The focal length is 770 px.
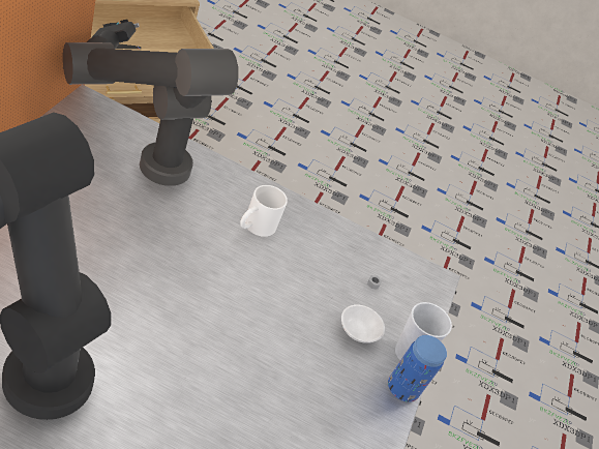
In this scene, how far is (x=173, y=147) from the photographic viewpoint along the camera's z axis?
1612 millimetres

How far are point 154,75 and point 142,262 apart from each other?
361 millimetres

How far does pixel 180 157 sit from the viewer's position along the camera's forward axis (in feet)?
5.397

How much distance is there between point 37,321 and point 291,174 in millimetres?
1972

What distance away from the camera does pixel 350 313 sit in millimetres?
1542

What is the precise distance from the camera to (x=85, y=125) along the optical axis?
171.6 centimetres

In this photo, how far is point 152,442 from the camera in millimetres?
1239

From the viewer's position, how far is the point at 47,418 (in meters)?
1.205

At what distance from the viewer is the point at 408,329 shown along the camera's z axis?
1464 mm

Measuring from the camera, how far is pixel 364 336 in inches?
60.00

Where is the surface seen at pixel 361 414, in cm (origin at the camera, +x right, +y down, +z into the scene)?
(11.3, 34.5, 139.8)

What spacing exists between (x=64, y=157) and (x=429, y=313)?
0.801m

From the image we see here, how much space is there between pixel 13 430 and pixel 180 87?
0.664 m

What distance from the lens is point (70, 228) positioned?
1.051m

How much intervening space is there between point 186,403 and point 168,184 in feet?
1.739

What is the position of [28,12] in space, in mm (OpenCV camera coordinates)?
(-505, -394, 1446)

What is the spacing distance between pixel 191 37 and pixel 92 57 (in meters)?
1.113

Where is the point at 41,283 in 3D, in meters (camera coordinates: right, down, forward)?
(-0.353, 0.082, 1.056)
